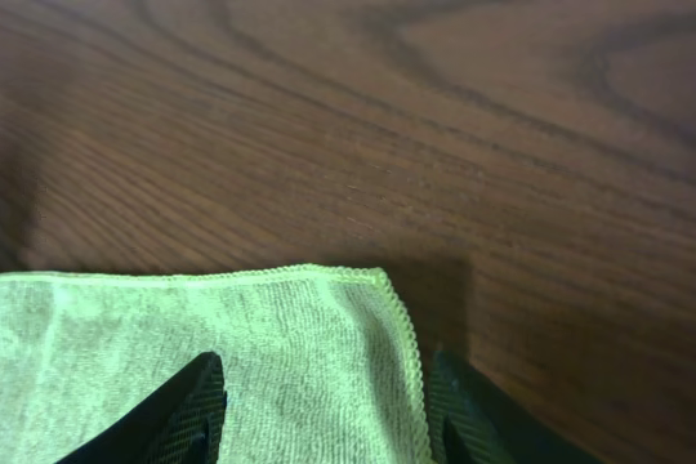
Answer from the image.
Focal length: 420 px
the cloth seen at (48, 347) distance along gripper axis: 7 centimeters
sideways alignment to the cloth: 12 centimeters left
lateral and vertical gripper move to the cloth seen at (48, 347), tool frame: 12 centimeters left, then 5 centimeters down
